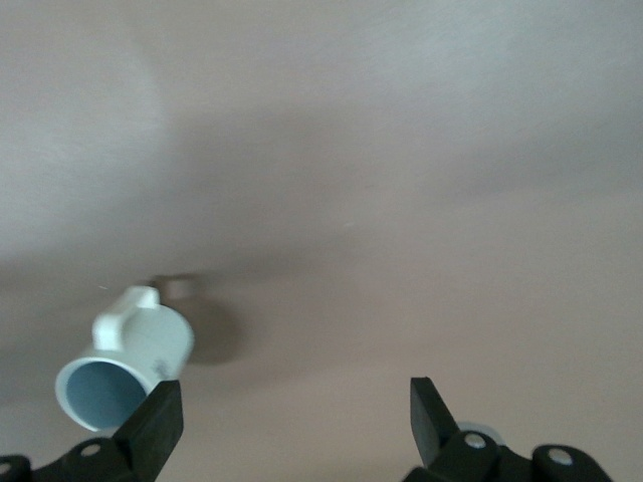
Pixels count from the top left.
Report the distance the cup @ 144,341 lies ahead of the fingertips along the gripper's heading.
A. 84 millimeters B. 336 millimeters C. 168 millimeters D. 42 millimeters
C
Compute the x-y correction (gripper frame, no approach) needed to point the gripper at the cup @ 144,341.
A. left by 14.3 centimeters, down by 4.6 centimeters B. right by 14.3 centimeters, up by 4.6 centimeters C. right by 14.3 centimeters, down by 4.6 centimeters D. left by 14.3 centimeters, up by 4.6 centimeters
A
